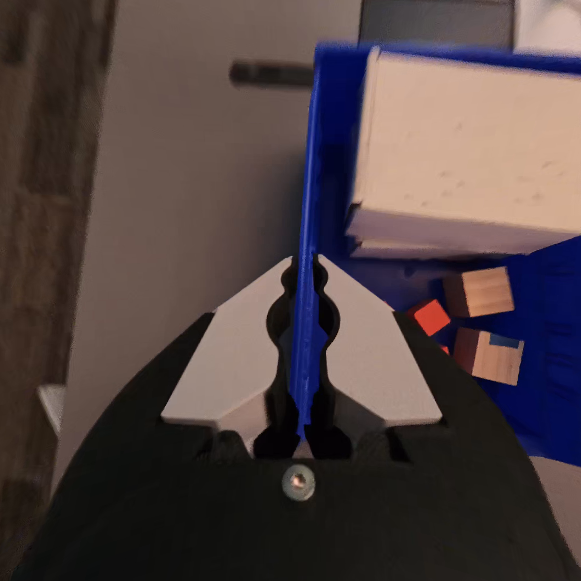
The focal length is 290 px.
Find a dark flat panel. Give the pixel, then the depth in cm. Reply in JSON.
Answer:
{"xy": [435, 17], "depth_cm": 29.3}

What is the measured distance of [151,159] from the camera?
31.2 centimetres

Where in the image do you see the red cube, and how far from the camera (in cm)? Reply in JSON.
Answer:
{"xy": [432, 316], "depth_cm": 25.3}

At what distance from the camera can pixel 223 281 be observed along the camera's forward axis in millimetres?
299

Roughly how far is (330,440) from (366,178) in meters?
0.206

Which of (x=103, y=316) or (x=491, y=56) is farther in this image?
(x=103, y=316)

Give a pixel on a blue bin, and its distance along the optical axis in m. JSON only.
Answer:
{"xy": [308, 201], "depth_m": 0.168}

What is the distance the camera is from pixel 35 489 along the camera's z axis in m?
1.074

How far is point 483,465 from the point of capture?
54 mm

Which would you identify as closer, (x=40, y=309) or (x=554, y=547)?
(x=554, y=547)

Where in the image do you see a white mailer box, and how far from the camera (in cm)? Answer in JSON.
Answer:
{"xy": [471, 161], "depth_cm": 17.7}

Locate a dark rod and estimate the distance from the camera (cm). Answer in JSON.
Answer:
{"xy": [269, 73], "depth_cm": 30.5}

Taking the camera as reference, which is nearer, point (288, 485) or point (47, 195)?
point (288, 485)

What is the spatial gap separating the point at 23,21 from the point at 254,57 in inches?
61.68

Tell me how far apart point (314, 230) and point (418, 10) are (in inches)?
11.54

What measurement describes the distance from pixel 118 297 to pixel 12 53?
1.569 meters

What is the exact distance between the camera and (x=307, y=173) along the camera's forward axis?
17.0 cm

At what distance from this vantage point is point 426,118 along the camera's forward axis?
0.180 metres

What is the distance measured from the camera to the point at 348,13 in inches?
11.85

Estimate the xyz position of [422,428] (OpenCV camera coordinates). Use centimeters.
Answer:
(2.9, 3.0, 6.1)

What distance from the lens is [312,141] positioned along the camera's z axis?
0.574 feet

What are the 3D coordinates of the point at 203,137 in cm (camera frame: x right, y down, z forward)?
(-9.2, -16.5, 30.8)
